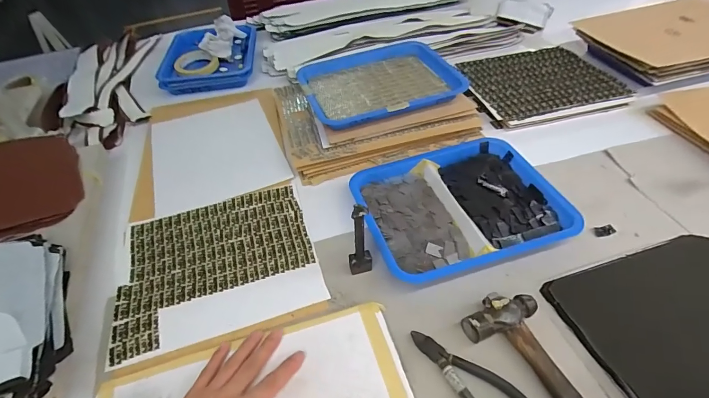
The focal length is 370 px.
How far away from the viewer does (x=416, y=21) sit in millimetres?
957

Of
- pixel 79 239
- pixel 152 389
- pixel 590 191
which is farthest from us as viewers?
pixel 590 191

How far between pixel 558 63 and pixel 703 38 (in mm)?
232

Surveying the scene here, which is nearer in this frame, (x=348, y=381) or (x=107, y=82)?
(x=348, y=381)

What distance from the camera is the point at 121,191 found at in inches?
23.55

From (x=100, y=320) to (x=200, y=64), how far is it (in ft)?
2.090

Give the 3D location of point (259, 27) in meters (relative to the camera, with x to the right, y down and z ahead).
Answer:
(-0.252, -0.450, 0.954)

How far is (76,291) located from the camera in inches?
17.02

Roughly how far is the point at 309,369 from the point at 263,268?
0.518ft

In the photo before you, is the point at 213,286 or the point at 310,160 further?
the point at 310,160

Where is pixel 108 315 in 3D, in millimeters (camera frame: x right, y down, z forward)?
(-324, 154, 456)

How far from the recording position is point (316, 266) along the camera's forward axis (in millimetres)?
511

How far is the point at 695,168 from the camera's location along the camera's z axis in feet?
2.025

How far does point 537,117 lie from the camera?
69.8cm

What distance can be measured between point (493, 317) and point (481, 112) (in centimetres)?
42.1

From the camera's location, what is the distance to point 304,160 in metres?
0.613

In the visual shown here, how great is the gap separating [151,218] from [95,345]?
0.692ft

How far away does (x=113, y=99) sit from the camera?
2.521 feet

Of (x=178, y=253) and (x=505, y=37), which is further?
(x=505, y=37)

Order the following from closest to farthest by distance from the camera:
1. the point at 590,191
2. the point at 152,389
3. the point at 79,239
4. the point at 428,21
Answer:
1. the point at 152,389
2. the point at 79,239
3. the point at 590,191
4. the point at 428,21

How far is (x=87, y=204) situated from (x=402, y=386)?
509 millimetres

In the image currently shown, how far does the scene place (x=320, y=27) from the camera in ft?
3.200

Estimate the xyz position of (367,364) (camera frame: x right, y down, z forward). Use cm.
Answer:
(1.4, 18.8, 41.3)
